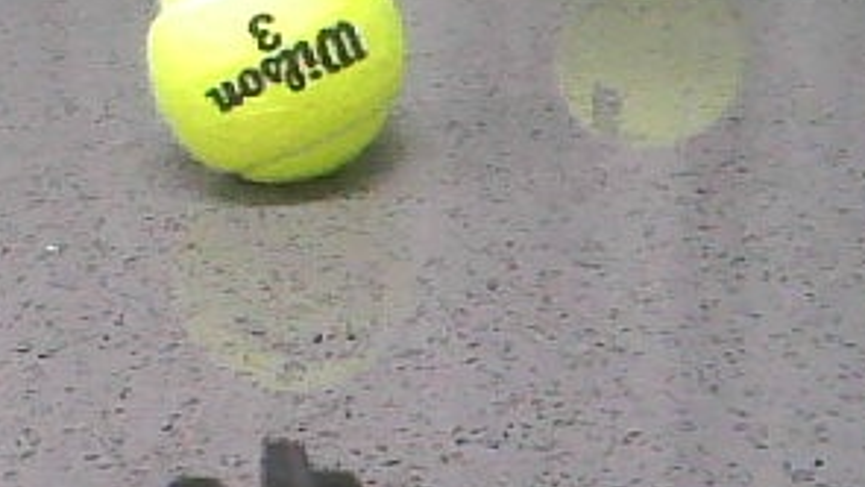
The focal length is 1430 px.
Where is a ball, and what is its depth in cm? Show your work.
Location: (274, 51)
Endpoints: (148, 54), (406, 54)
Size in the image = 406 - 148 = 258 px
Physical size: about 6.7 cm
Depth = focal length * physical size / size in the image = 1430 * 6.7 / 258 = 37.1 cm
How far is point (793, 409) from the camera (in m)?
0.27
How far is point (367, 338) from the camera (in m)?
0.31
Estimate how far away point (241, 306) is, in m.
0.33
